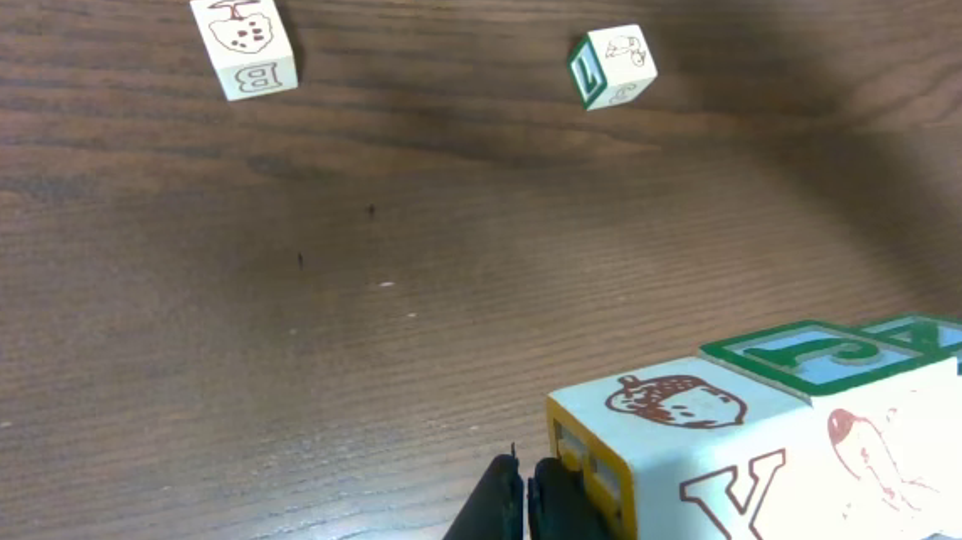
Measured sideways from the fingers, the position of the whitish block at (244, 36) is 11.3 centimetres left.
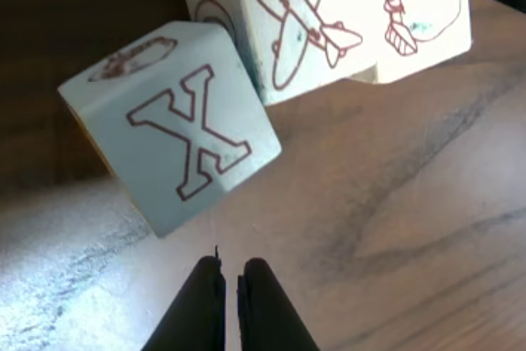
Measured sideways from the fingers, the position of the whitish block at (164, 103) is 1.1 centimetres left.
